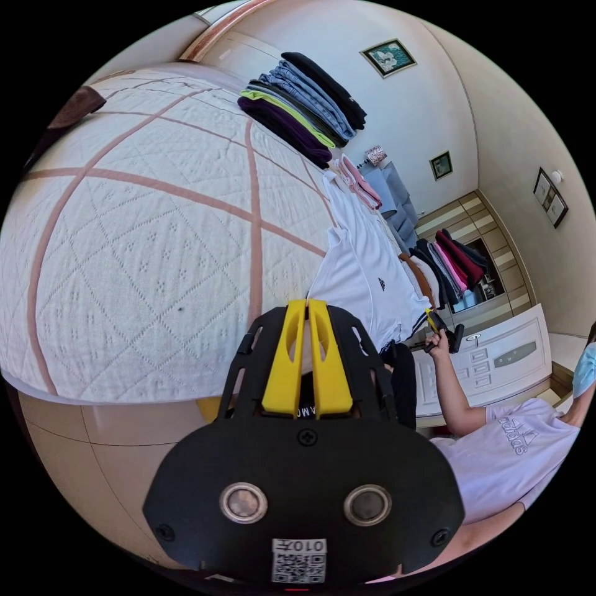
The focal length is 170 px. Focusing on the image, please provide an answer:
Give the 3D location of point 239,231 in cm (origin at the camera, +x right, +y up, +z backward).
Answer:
(-6.2, 7.4, -16.3)

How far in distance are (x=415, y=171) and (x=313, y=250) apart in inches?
147.48

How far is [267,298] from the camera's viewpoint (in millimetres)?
173

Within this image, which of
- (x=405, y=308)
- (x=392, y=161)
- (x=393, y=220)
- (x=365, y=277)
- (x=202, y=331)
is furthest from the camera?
(x=393, y=220)

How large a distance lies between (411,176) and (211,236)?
3907mm

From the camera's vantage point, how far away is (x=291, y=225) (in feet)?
0.764

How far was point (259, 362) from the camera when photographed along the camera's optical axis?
0.255ft

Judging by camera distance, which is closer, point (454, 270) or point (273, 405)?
point (273, 405)

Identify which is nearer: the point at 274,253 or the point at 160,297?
the point at 160,297

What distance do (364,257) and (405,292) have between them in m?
0.398

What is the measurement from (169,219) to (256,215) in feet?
0.334

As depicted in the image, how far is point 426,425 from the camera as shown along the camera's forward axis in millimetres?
1818

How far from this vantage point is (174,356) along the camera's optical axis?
0.111 meters

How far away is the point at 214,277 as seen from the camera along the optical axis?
13.7cm

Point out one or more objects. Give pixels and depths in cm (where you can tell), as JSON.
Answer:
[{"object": "white short sleeve", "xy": [366, 272], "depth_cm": 39.0}, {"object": "quilted bed", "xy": [149, 235]}]

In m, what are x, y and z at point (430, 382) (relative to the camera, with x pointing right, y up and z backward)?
(1.969, -1.183, -2.015)

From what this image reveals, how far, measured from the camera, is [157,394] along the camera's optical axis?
0.361ft

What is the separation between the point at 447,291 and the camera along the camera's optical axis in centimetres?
73.2
